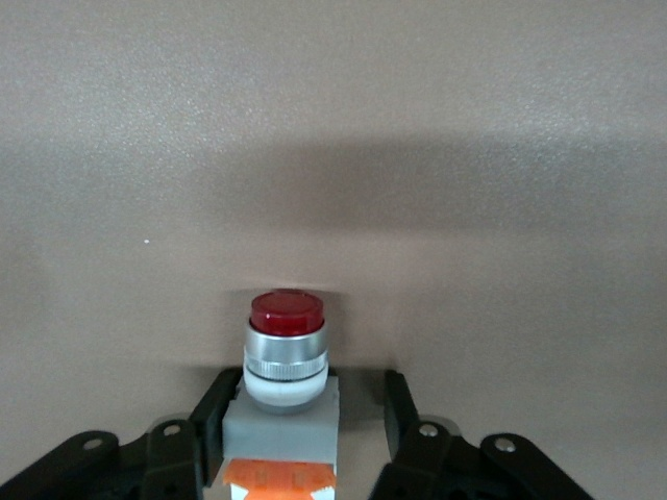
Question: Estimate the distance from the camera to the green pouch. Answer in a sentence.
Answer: I can't see the green pouch here.

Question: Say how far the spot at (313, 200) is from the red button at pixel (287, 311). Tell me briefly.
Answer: Roughly 3.9 cm in a straight line.

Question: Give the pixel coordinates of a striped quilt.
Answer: This image doesn't seem to have a striped quilt in it.

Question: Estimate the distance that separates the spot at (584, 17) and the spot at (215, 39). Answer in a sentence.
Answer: They're about 11.5 cm apart.

